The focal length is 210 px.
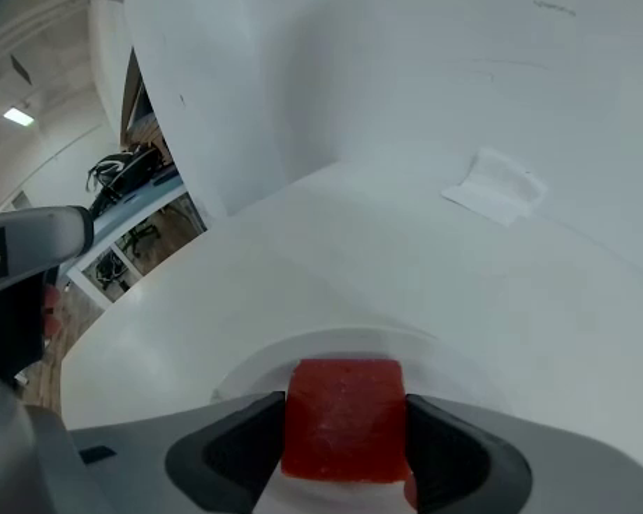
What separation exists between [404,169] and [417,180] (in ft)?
0.141

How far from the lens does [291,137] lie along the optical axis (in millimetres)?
500

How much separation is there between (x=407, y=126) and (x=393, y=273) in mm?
263

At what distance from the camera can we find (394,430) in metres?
0.067

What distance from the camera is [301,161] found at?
528 millimetres

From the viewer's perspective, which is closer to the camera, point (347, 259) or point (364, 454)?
point (364, 454)

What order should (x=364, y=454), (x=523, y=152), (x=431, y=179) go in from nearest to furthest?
(x=364, y=454), (x=523, y=152), (x=431, y=179)

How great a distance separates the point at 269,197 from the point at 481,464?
387 millimetres

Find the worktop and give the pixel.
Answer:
(576, 352)

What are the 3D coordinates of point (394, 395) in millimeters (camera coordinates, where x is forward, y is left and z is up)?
(76, -31, -60)

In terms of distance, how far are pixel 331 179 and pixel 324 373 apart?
1.127 feet

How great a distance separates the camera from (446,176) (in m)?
0.302

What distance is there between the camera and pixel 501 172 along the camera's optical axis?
23.3 centimetres

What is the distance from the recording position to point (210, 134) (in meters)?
0.452

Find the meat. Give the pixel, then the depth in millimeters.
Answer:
(345,414), 75 millimeters

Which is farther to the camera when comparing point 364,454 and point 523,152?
point 523,152

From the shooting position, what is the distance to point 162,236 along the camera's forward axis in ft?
7.805

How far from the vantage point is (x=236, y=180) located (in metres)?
0.543

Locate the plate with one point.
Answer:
(340, 506)

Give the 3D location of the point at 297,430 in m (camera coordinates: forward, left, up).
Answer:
(0.074, 0.013, -0.075)
